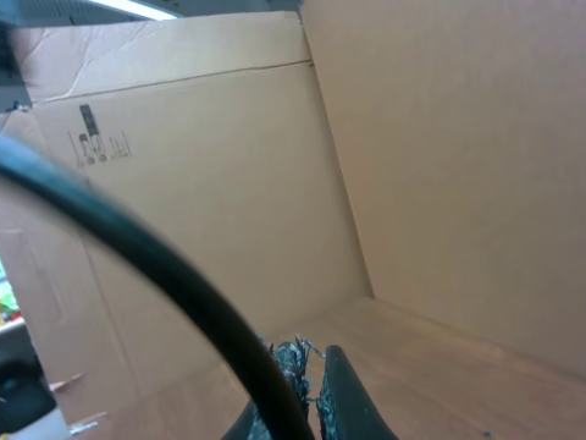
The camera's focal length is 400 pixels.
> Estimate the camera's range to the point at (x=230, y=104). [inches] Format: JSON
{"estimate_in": 40.1}
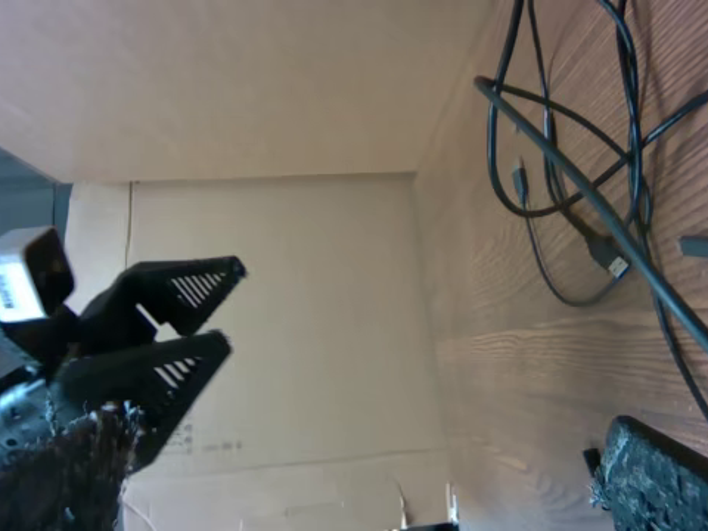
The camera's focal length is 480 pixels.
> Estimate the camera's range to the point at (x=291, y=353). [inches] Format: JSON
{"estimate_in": 42.4}
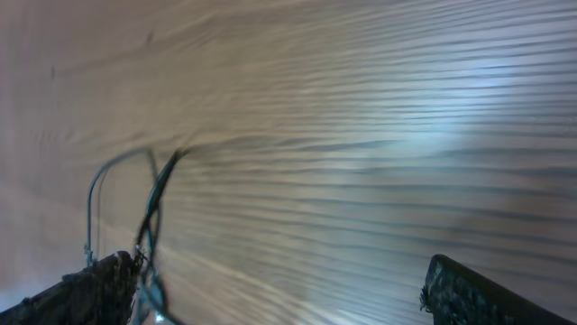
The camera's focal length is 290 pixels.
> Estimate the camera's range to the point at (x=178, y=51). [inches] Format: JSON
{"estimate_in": 11.1}
